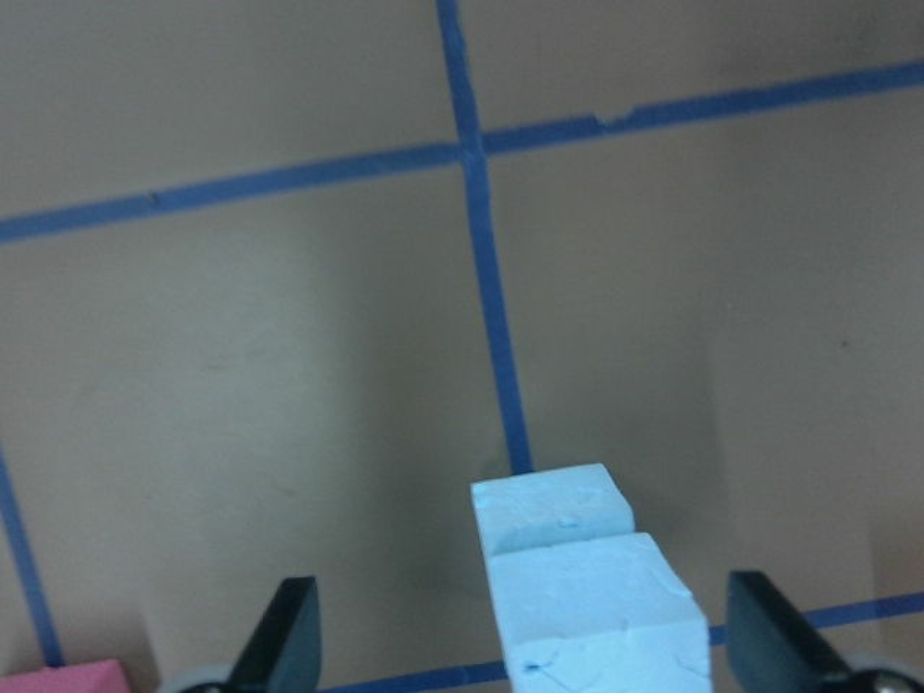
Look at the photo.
the block at (572,504) left or right of hand: right
